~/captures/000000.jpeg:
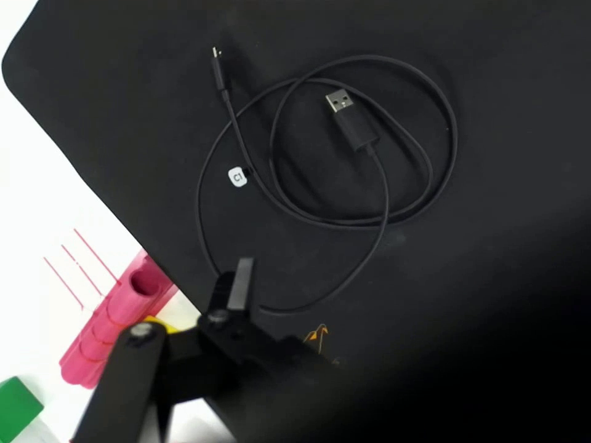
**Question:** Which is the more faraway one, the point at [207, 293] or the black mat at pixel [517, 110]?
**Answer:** The point at [207, 293] lies farther out.

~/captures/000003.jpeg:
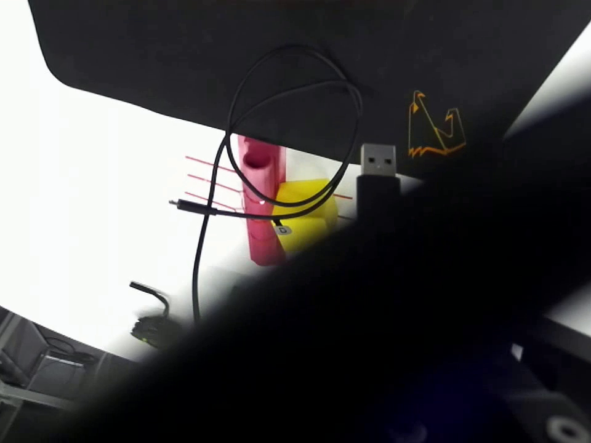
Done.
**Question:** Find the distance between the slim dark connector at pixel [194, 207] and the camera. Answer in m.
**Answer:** 0.489 m.

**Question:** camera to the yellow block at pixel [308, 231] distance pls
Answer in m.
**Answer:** The depth is 0.438 m.

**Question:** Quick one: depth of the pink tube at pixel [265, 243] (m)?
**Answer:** 0.481 m from the camera.

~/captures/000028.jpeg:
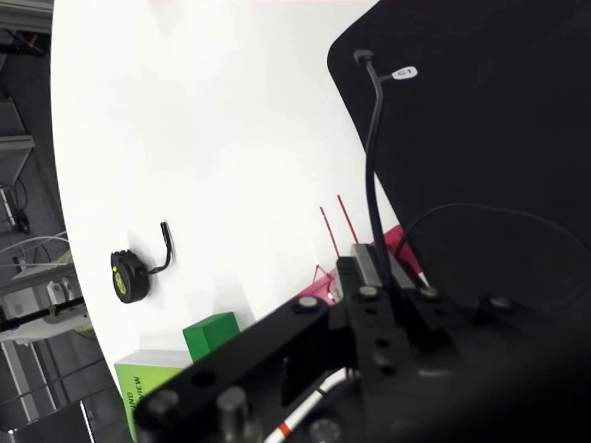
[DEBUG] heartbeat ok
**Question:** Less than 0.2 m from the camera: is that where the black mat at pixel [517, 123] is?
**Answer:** No.

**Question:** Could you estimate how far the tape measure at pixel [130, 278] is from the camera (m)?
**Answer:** Somewhere near 0.716 m.

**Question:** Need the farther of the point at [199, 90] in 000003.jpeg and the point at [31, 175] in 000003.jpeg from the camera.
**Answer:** It would be the point at [31, 175] in 000003.jpeg.

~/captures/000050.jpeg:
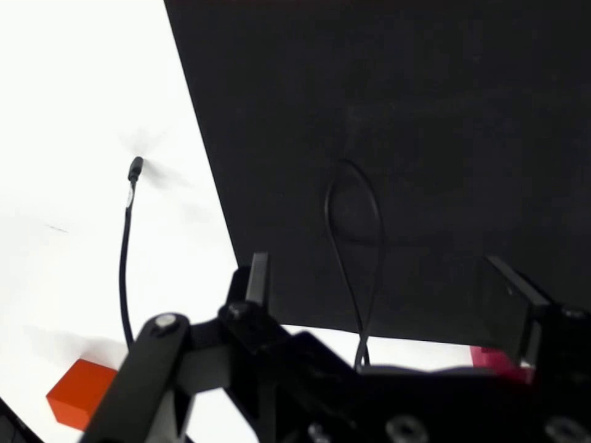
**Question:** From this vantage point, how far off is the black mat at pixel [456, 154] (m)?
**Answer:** 0.243 m.

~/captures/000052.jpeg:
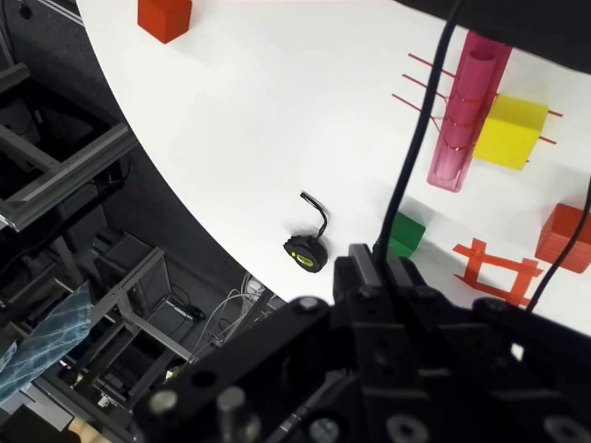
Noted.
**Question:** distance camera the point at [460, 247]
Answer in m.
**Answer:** It's about 0.658 m away.

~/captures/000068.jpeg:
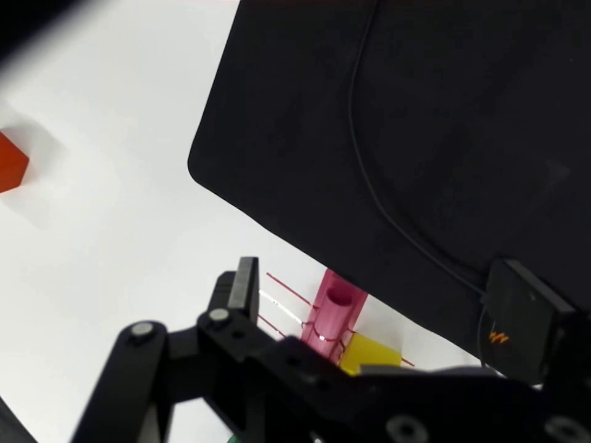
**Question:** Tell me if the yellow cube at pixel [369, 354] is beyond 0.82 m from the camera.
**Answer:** No.

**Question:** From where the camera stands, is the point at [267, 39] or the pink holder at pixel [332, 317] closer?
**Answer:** The point at [267, 39] is nearer the lens.

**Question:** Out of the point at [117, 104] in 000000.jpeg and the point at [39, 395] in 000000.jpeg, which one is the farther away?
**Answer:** It's the point at [39, 395] in 000000.jpeg.

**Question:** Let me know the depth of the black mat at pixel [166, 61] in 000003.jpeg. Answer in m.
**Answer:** The depth is 0.348 m.

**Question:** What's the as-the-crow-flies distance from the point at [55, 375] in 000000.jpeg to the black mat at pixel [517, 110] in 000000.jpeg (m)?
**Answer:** That's roughly 0.495 m.

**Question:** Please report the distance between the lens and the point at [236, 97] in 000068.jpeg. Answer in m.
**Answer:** Estimated at 0.376 m.

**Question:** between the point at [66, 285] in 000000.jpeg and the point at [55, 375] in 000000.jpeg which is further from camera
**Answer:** The more distant is the point at [55, 375] in 000000.jpeg.

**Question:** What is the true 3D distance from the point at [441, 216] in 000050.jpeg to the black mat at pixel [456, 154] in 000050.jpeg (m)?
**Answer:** I'd say 0.041 m.

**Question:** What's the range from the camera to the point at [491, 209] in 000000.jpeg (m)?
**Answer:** Somewhere near 0.261 m.

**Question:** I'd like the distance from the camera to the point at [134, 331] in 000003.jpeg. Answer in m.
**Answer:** About 0.785 m from the camera.

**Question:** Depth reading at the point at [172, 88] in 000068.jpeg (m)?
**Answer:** The depth is 0.401 m.

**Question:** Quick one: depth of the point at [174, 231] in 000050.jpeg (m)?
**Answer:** Roughly 0.344 m.

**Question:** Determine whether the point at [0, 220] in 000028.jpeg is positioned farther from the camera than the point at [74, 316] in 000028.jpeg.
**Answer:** Yes.

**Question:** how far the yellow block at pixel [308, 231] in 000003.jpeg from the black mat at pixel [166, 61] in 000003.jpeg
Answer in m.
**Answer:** Close to 0.196 m.

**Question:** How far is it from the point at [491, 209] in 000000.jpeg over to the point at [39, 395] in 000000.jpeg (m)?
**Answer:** Looks like 0.512 m.

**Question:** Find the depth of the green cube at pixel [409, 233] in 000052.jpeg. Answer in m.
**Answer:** Maybe 0.654 m.

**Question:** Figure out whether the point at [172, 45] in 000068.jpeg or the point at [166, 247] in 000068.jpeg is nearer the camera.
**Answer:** The point at [172, 45] in 000068.jpeg is nearer the lens.

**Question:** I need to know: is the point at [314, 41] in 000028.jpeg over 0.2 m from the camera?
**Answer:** Yes.

